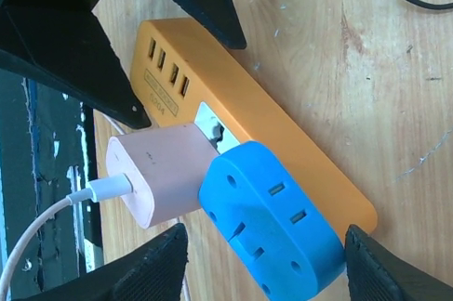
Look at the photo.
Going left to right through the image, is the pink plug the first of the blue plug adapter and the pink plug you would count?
Yes

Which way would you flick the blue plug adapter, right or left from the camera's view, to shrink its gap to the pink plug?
Left

